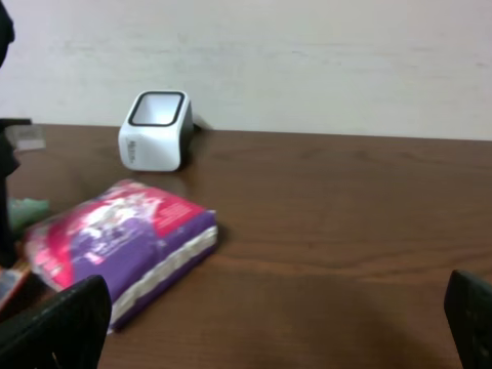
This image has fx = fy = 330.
Operator: Camera-to-pink-and-purple packet range? I need it in cm. Use a full sentence.
Robot: In camera coordinates, the pink-and-purple packet has a depth of 27.2 centimeters.
Operator: Right or left: which way to slide the gripper toward the pink-and-purple packet? Use a full sentence.
Robot: From the hand's current position, the pink-and-purple packet is to the left.
